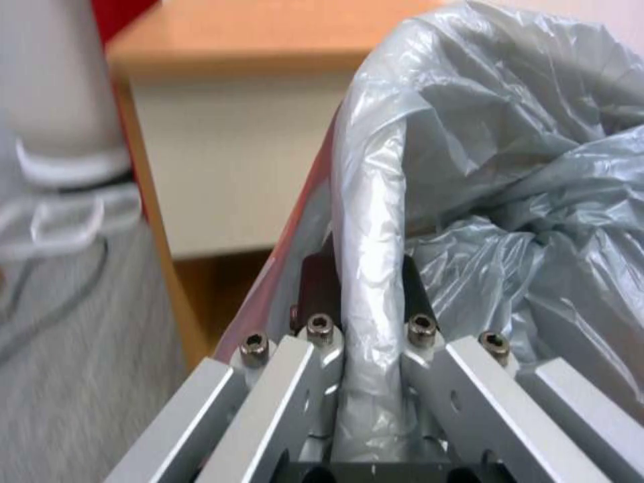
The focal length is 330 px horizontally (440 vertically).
> How far into the scene is the bag located at x=504, y=167, counting from the camera? [centimetres]
That's 15.3 cm.
> Depth reading at the point at x=261, y=226? [centimetres]
Looks like 36.1 cm.
> If you measured from the camera, would the point at x=550, y=233 or the point at x=213, y=71 be closer?
The point at x=550, y=233 is nearer.
> What's the difference between how far the point at x=147, y=390 is and how far the point at x=391, y=76 is from the camera? [centimetres]
47.4 cm, approximately.
